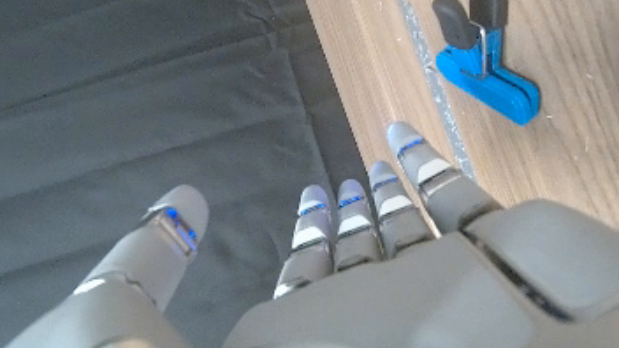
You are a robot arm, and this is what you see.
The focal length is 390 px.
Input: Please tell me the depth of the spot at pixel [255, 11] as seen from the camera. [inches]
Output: Approximately 21.9 in
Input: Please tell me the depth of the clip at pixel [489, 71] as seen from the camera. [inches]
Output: Approximately 8.0 in
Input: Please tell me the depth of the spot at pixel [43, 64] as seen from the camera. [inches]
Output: Approximately 21.6 in
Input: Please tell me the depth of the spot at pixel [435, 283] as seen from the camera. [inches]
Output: Approximately 2.5 in
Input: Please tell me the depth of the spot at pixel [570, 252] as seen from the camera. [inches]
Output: Approximately 2.3 in
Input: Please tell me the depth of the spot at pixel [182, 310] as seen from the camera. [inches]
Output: Approximately 21.4 in
